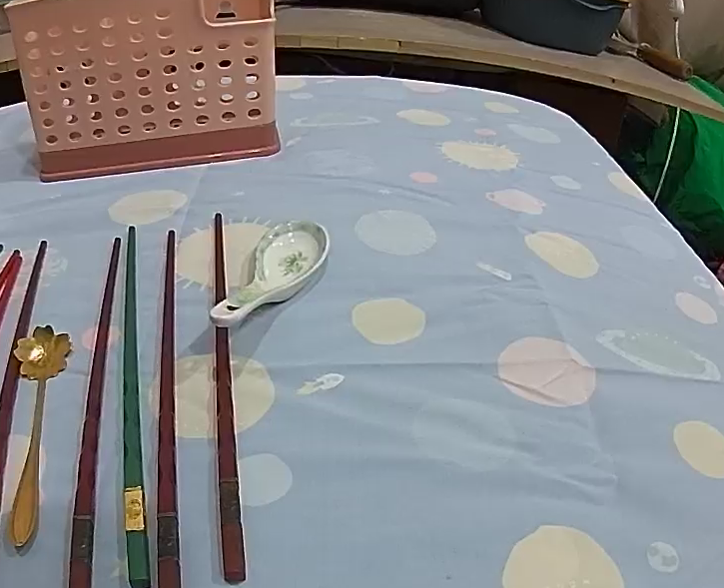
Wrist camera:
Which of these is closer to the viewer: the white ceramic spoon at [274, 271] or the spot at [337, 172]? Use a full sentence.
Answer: Of the white ceramic spoon at [274, 271] and the spot at [337, 172], the shallower in depth is the white ceramic spoon at [274, 271].
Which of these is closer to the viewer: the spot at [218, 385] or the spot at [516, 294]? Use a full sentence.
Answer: Of the spot at [218, 385] and the spot at [516, 294], the shallower in depth is the spot at [218, 385].
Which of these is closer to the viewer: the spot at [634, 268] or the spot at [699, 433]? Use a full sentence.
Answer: Of the spot at [634, 268] and the spot at [699, 433], the shallower in depth is the spot at [699, 433].
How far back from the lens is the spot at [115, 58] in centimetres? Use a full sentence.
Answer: Seen from the camera, the spot at [115, 58] lies at a depth of 38.9cm.
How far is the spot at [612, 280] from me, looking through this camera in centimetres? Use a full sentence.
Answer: In this image, the depth of the spot at [612, 280] is roughly 35.5cm.
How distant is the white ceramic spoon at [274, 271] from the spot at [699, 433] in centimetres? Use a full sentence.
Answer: The vector from the spot at [699, 433] to the white ceramic spoon at [274, 271] has a length of 22.9cm.
